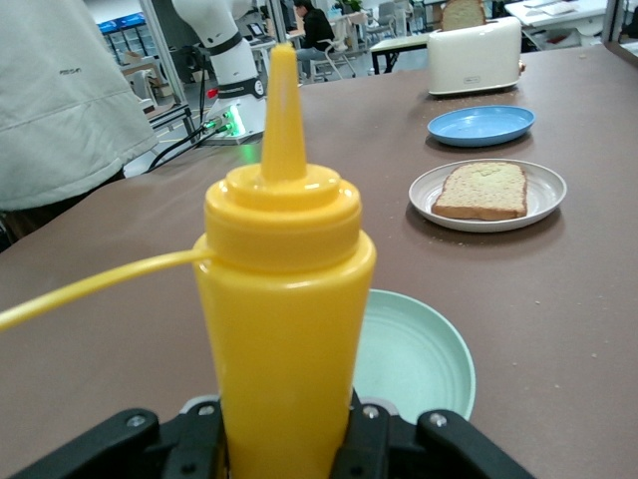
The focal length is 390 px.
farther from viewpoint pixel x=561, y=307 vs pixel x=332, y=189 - Pixel x=561, y=307
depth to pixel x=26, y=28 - 29.3 inches
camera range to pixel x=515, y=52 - 38.0 inches
